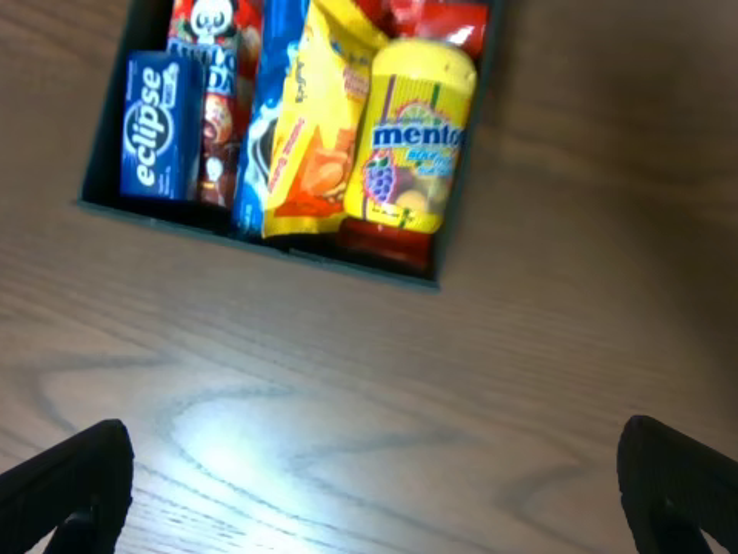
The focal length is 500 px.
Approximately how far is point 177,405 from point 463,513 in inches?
7.87

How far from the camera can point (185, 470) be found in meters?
0.33

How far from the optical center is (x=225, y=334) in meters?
0.33

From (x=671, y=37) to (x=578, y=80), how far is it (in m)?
0.07

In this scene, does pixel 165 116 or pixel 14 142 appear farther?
pixel 14 142

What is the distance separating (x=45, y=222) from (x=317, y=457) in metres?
0.24

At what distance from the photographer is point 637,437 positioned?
8.7 centimetres

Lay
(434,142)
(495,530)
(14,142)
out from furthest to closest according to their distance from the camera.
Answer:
1. (14,142)
2. (495,530)
3. (434,142)

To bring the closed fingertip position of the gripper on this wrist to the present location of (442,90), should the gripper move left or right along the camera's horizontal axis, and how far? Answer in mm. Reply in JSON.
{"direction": "right", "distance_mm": 36}

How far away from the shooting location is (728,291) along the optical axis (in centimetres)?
32.5

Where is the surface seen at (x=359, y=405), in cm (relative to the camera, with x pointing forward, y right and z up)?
(32.7, -0.6, -8.4)

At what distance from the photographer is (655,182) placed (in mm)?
330

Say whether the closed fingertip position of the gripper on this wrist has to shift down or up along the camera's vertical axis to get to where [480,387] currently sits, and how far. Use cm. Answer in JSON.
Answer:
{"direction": "down", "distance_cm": 3.7}

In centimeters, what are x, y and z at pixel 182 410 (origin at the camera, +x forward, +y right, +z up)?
(33.0, -12.4, -8.8)

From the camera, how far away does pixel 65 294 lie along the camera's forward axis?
0.34 m

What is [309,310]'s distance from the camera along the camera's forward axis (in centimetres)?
33.1

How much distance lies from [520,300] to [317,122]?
0.17m

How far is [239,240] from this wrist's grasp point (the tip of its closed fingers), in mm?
182

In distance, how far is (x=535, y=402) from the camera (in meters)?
0.32

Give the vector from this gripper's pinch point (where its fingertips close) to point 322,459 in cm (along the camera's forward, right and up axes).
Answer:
(23.1, -3.0, -8.5)

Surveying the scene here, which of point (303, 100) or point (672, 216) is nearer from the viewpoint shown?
point (303, 100)

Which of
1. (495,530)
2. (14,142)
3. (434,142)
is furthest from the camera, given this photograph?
(14,142)

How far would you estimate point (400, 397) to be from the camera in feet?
1.07

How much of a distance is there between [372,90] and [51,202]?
241 millimetres

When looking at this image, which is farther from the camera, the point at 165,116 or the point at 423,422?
the point at 423,422

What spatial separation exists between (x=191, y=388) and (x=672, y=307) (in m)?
0.32

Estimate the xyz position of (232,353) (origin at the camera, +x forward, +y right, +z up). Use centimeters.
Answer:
(33.1, -9.0, -5.0)
